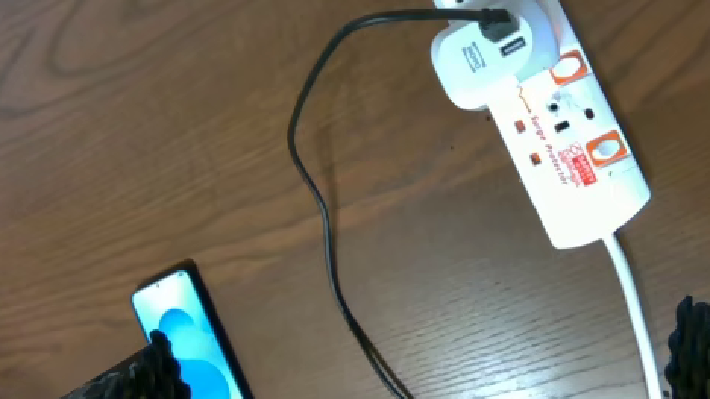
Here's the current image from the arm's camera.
Q: So is the white adapter block at pixel [533, 84] left of the fingers, or right of them?
A: Horizontally, the white adapter block at pixel [533, 84] is offset from the gripper to the right.
Q: you're the gripper. is the phone less than 7in from your fingertips?
A: No
Q: What up/down adjustment of the end effector, in its own frame, centers it on the white adapter block at pixel [533, 84]?
A: In gripper coordinates, the vertical delta from the gripper's pointing axis to the white adapter block at pixel [533, 84] is 0.2in up.
Q: How far away along the pointing direction is the white adapter block at pixel [533, 84] from the gripper fingertips?
A: For the fingertips to be even with the white adapter block at pixel [533, 84], the arm must advance 8.9in.
